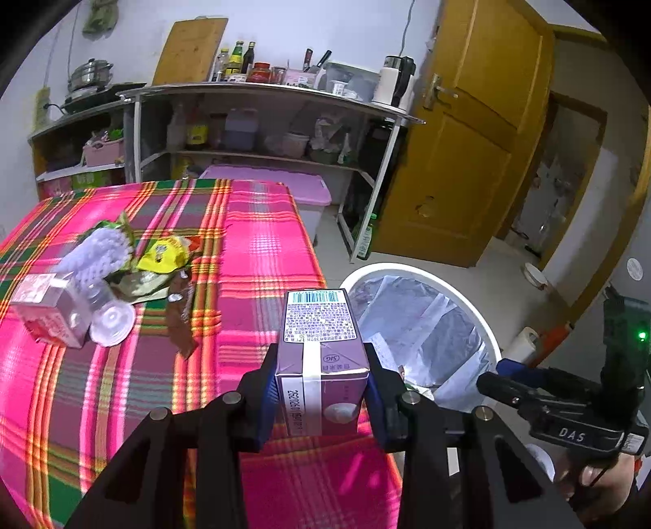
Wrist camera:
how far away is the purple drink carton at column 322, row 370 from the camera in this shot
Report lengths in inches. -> It's 3.7 in away.
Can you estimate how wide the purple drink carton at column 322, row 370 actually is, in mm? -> About 37 mm, judging by the image.
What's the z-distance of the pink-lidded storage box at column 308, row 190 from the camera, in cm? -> About 95.6 cm.
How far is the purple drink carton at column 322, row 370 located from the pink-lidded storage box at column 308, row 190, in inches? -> That's roughly 37.7 in.
